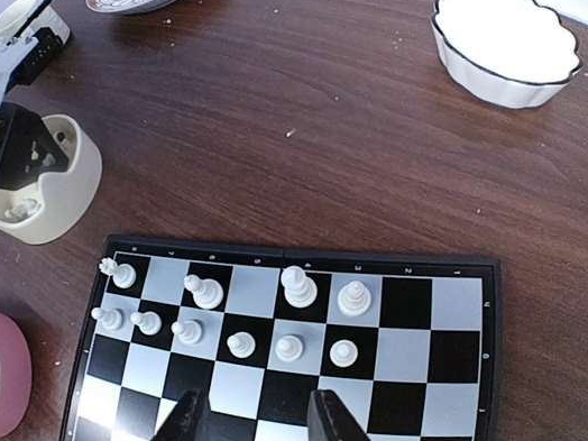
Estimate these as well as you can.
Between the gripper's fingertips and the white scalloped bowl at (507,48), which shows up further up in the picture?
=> The white scalloped bowl at (507,48)
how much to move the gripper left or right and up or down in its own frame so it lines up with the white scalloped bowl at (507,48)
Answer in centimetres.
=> 23.8 centimetres to the right / 10.9 centimetres up
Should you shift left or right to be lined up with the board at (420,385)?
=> Right
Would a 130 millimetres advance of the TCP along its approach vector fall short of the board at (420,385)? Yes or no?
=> No
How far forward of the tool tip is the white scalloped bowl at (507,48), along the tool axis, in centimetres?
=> About 25.7 centimetres
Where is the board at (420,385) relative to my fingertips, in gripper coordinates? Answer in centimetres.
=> 9.3 centimetres to the right / 8.1 centimetres down / 6.7 centimetres forward
